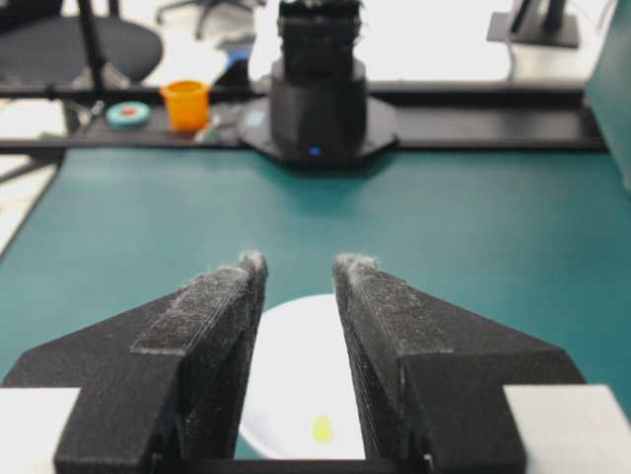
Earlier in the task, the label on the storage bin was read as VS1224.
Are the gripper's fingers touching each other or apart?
Apart, with a gap between them

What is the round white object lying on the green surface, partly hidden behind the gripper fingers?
It is a white plate.

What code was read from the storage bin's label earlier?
VS1224

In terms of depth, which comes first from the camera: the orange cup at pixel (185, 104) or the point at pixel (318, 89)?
the point at pixel (318, 89)

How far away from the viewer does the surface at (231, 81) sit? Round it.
about 0.95 metres

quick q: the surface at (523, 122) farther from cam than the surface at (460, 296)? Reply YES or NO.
YES

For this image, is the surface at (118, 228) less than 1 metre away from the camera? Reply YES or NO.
YES

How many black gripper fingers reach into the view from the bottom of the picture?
Two black gripper fingers reach into the view.

